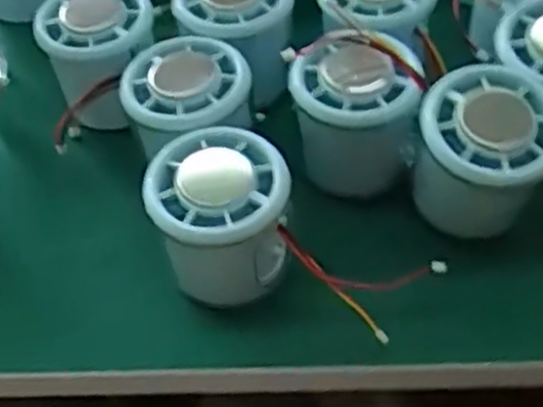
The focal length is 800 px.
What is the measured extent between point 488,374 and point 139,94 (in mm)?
188

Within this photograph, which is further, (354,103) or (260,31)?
(260,31)

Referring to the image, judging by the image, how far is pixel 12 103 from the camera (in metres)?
0.424

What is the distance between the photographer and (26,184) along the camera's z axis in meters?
0.409

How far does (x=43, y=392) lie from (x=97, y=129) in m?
0.136

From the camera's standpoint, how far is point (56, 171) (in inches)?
16.21

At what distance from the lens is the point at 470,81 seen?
1.087 feet

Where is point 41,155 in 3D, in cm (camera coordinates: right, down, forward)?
(-12.0, -2.5, 41.6)

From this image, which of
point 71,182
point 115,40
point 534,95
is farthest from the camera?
point 71,182

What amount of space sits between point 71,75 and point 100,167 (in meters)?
0.052

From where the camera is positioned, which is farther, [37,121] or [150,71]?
[37,121]

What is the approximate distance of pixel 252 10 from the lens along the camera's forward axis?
369 mm

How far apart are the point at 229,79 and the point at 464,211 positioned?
0.118 meters

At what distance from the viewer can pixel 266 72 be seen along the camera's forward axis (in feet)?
1.295

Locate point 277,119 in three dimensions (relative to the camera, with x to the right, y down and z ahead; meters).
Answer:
(0.003, -0.043, 0.405)

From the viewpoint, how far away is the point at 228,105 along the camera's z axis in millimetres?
335

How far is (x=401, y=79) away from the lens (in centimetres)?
34.1

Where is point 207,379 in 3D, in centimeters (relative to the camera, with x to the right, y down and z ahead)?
(-2.7, 7.3, 33.4)

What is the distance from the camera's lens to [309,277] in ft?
1.133

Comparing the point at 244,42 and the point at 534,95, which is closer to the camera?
the point at 534,95

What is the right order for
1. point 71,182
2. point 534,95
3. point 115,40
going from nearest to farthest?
point 534,95 < point 115,40 < point 71,182

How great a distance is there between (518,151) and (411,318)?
0.097 metres

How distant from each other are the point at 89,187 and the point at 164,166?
3.77 inches
